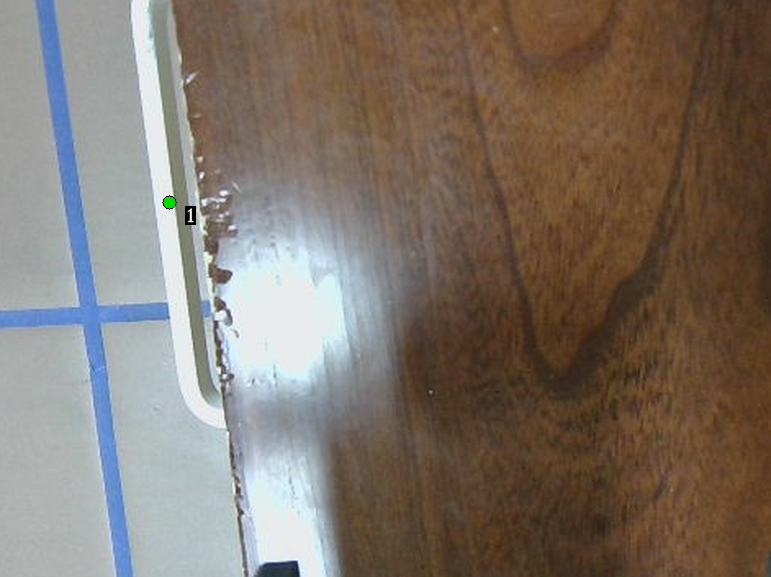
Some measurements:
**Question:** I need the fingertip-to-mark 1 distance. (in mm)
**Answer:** 223 millimeters

